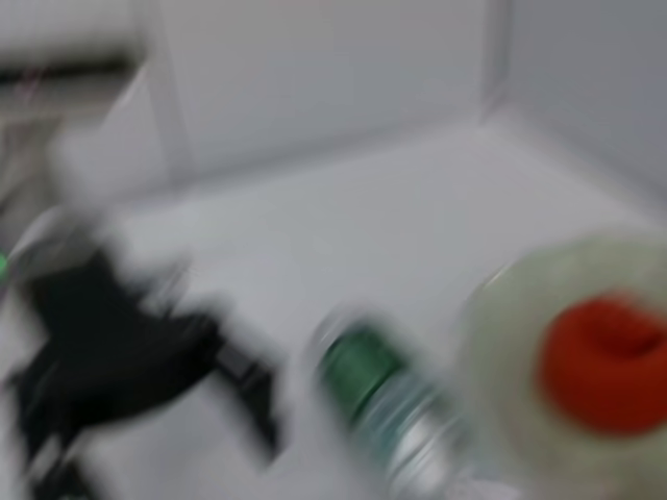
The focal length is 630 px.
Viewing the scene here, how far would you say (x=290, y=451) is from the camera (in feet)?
1.405

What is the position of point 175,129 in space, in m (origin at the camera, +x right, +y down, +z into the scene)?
(-0.196, -0.145, 0.754)

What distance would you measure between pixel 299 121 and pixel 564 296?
1.438 ft

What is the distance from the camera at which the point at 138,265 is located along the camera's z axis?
2.225 feet

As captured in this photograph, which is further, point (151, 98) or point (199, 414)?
point (151, 98)

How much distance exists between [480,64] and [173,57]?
1.252ft

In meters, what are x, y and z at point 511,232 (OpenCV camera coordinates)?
(0.172, -0.019, 0.636)

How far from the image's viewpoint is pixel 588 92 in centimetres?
64.1

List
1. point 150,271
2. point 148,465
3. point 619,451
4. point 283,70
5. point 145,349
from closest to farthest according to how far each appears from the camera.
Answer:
point 145,349, point 619,451, point 148,465, point 150,271, point 283,70

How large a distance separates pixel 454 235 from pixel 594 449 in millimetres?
296

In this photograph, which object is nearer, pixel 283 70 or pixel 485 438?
pixel 485 438

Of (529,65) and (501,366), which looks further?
(529,65)

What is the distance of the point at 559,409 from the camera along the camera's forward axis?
0.393 meters

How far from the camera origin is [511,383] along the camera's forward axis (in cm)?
42.9

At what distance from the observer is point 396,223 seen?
0.685 metres

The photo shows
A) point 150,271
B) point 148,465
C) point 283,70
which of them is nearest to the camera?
point 148,465

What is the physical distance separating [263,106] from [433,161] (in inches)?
8.86

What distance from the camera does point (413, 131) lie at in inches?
33.38

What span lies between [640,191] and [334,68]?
0.376 meters

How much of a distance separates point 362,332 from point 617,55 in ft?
1.249

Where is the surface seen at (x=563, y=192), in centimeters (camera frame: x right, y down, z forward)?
(24.4, -6.5, 69.4)

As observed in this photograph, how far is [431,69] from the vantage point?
0.809 meters

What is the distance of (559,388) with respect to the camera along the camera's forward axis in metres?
0.389
